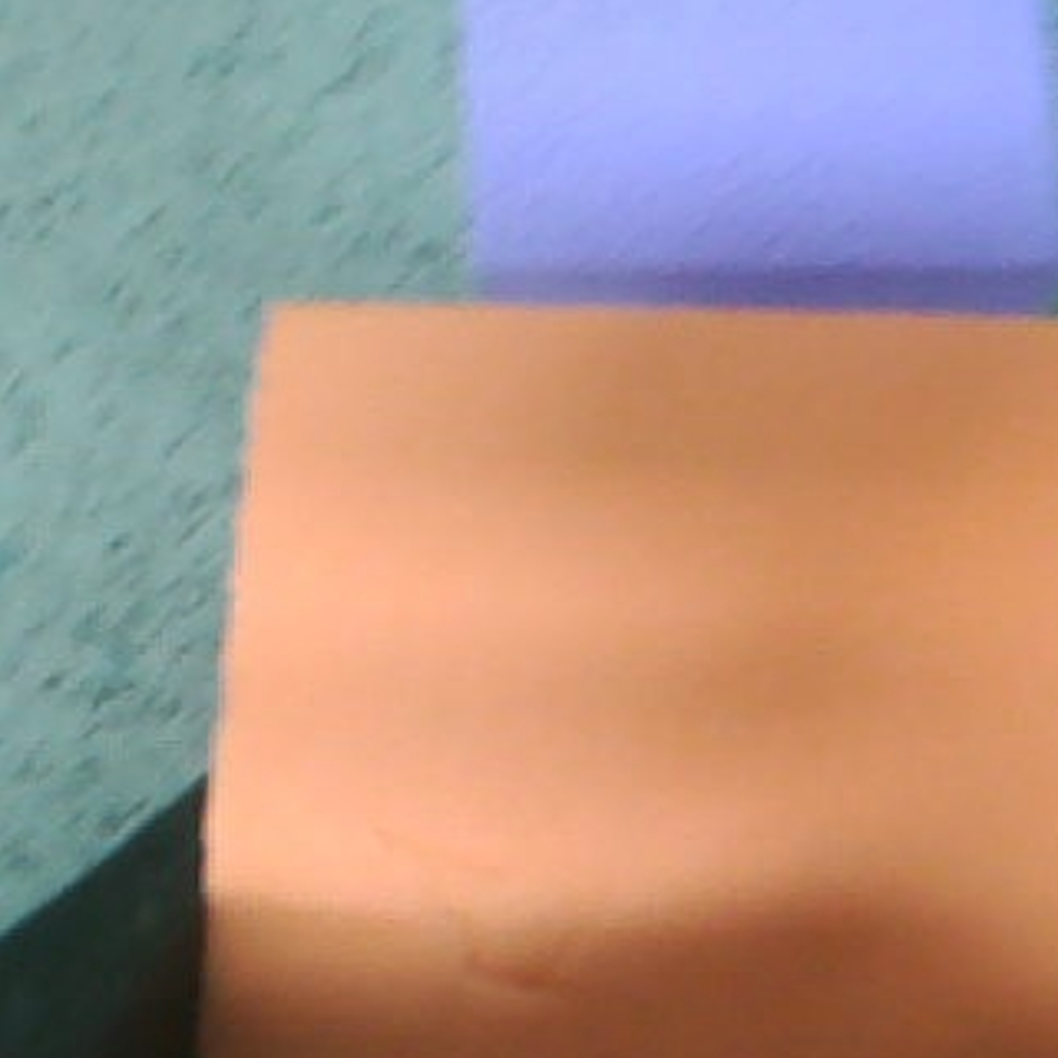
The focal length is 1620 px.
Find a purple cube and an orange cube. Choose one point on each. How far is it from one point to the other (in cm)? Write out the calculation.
Purple cube: at (755, 24), depth: about 16.8 cm
Orange cube: at (738, 814), depth: about 8.8 cm
Difference across the image: about 6.5 cm
Depth difference = 16.8 - 8.8 = 8.0 cm
Distance = sqrt(difference across the image^2 + depth difference^2) = sqrt(6.5^2 + 8.0^2) = 10.3 cm
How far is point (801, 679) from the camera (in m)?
0.089
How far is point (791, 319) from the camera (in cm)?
9.3
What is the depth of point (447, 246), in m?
0.223
